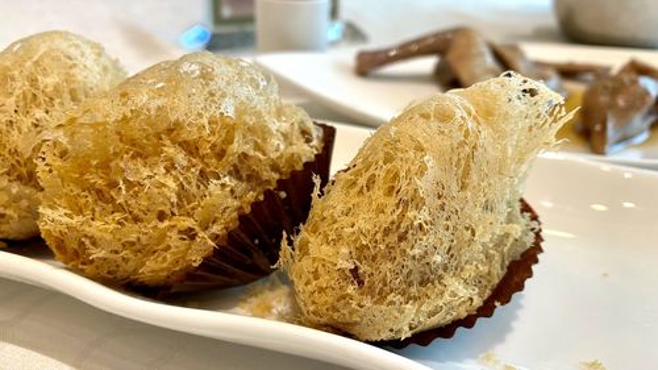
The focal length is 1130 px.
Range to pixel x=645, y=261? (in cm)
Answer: 30.5
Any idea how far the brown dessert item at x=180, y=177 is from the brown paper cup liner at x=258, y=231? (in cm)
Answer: 2.4
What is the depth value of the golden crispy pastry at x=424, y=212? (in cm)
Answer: 24.7
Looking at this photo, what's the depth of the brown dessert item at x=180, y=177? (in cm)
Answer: 26.1
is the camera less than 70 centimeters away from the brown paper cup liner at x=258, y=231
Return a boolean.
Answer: True
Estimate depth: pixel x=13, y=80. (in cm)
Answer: 28.3
